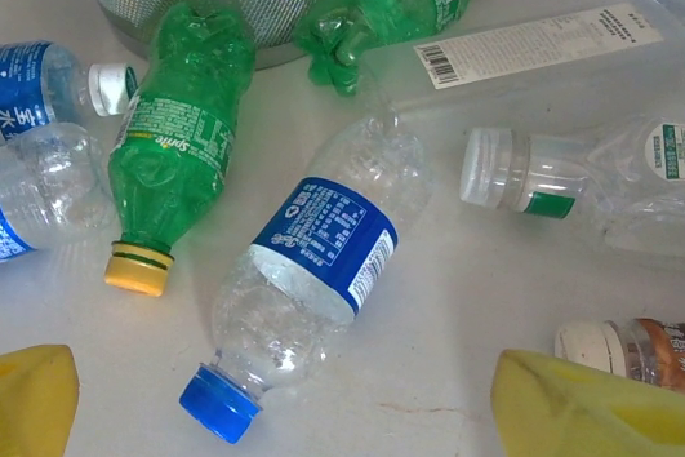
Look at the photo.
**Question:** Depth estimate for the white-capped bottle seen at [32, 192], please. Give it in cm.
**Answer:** Roughly 24.3 cm from the viewpoint.

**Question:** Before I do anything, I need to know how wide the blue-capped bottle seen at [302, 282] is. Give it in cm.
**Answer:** 5.3 cm, roughly.

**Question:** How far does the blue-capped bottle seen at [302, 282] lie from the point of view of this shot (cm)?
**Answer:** That's 20.5 cm.

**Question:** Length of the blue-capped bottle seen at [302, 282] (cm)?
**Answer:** close to 15.8 cm

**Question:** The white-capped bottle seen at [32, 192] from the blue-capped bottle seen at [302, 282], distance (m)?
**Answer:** Estimated: 0.138 m.

